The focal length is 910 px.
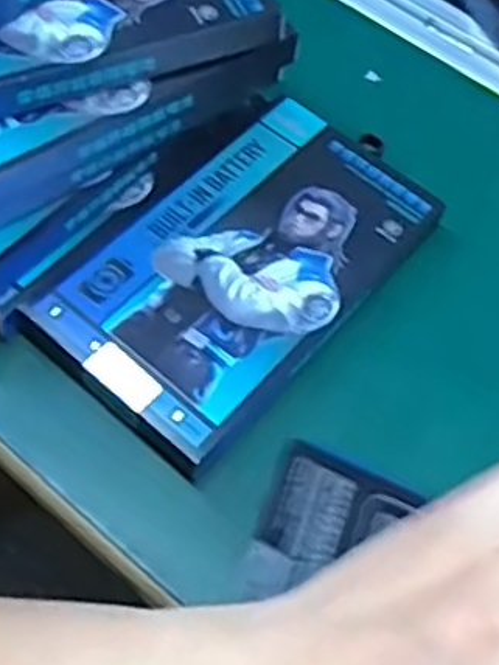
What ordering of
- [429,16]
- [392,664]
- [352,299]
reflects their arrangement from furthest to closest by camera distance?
[429,16] → [352,299] → [392,664]

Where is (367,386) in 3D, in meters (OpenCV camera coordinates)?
(0.047, 0.021, 0.372)

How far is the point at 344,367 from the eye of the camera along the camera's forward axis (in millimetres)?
371

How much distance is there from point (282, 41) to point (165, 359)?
13.7 centimetres

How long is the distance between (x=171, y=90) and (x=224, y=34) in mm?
30

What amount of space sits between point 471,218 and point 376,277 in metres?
0.062

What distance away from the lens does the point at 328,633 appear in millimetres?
204

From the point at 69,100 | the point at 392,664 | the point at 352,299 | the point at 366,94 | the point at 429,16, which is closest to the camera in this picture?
the point at 392,664

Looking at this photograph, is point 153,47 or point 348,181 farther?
point 348,181

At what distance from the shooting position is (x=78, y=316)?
34.9 cm

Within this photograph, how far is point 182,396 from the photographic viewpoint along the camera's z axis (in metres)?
0.337

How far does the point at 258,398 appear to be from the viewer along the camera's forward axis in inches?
13.61

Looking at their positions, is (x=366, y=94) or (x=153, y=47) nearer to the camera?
(x=153, y=47)

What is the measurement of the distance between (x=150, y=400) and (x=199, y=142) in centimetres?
12.6

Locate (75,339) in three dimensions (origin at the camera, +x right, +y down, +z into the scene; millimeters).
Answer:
(-66, 2, 344)

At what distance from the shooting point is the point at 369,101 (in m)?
0.436

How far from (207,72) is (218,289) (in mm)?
87

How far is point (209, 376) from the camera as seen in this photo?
13.46 inches

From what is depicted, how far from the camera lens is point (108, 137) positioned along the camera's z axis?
34.2cm

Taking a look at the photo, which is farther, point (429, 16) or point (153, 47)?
point (429, 16)

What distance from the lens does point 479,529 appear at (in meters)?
0.206

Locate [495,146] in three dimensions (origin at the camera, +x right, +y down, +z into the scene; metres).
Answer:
(0.118, -0.090, 0.435)

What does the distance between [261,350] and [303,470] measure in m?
0.082
